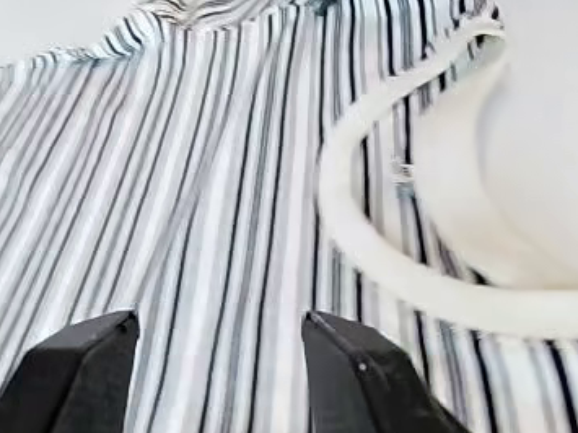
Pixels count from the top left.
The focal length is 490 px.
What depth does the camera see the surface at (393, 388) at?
Approximately 0.066 metres
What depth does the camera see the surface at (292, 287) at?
Approximately 0.204 metres
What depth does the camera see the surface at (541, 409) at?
Approximately 0.156 metres
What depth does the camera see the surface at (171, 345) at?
Approximately 0.192 metres
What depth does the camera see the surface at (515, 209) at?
Approximately 0.216 metres
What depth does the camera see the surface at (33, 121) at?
Approximately 0.330 metres
